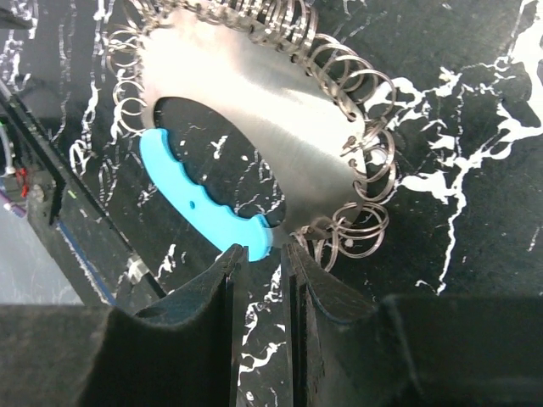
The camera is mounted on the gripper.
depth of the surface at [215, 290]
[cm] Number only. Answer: 9.0
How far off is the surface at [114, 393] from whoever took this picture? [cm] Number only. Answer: 3.4
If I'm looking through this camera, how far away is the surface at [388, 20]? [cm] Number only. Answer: 12.7
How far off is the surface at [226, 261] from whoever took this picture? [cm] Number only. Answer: 11.8
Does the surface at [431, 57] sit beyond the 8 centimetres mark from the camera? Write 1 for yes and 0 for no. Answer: 1
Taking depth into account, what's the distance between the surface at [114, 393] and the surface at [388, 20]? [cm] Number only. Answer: 14.4
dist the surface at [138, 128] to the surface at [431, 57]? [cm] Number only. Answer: 18.7
